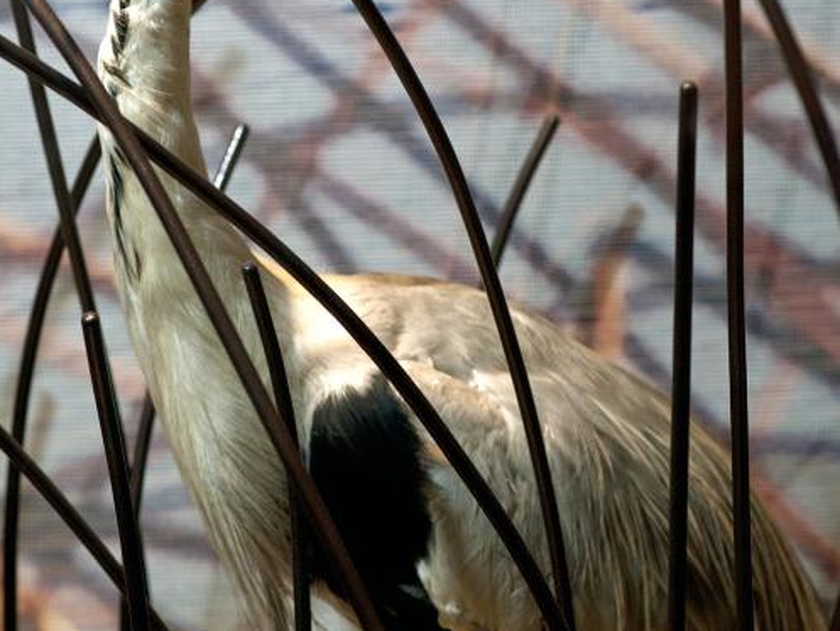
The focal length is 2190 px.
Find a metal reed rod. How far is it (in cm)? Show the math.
Location: (521, 186)
Edge pixels: (492, 259), (553, 115)
Apparent size = sqrt((553 - 492)^2 + (259 - 115)^2) = 156 px
Actual size: about 10.6 cm
Distance from the camera = focal length * actual size / apparent size = 2190 * 10.6 / 156 = 148.8 cm
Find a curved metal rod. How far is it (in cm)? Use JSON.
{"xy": [741, 395], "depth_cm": 94.6}
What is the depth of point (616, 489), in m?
1.31
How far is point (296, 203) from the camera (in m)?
1.62
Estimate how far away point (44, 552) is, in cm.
163.3
